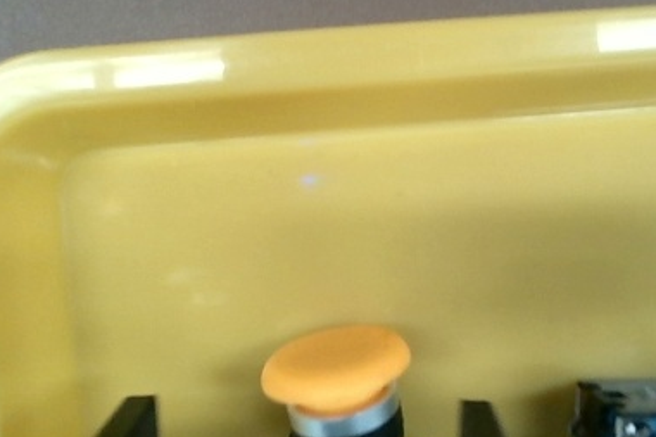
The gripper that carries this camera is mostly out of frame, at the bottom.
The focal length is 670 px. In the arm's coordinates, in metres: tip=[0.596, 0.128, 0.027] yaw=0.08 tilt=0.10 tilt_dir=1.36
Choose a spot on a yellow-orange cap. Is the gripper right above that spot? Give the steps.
Yellow-orange cap: pixel (339, 379)
Spot straight below the gripper: (314, 429)
Error right in the image ≈ 0.006 m
Error up in the image ≈ 0.014 m
Image right, in the arm's axes = (cos(yaw), sin(yaw)) = (cos(0.08), sin(0.08)) = (0.997, 0.080)
Image up, in the arm's axes = (-sin(yaw), cos(yaw)) = (-0.080, 0.997)
Move = error right * image right + error up * image up = 0.006 * (0.997, 0.080) + 0.014 * (-0.080, 0.997) = (0.005, 0.014) m
New position = tip + move = (0.596, 0.128) + (0.005, 0.014) = (0.601, 0.142) m
Distance to move = sqrt(0.005^2 + 0.014^2) = 0.015 m
Lined up (within 0.02 m)? 0.015 < 0.02, so yes
